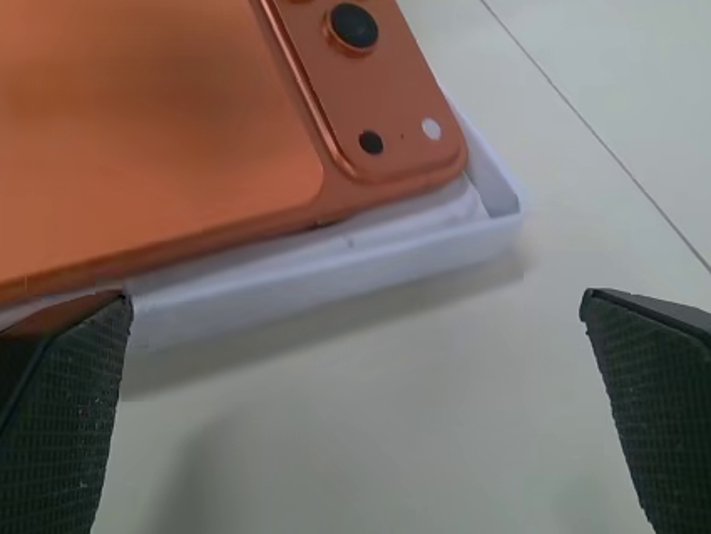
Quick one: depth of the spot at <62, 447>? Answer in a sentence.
Seen from the camera, the spot at <62, 447> lies at a depth of 7.1 cm.
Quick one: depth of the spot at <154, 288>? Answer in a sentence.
Seen from the camera, the spot at <154, 288> lies at a depth of 13.6 cm.
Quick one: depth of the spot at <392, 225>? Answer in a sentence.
Seen from the camera, the spot at <392, 225> lies at a depth of 17.7 cm.
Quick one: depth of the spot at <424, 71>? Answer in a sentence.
Seen from the camera, the spot at <424, 71> lies at a depth of 19.5 cm.
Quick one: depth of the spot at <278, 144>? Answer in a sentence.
Seen from the camera, the spot at <278, 144> lies at a depth of 15.9 cm.
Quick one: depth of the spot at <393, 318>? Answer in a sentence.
Seen from the camera, the spot at <393, 318> lies at a depth of 17.5 cm.
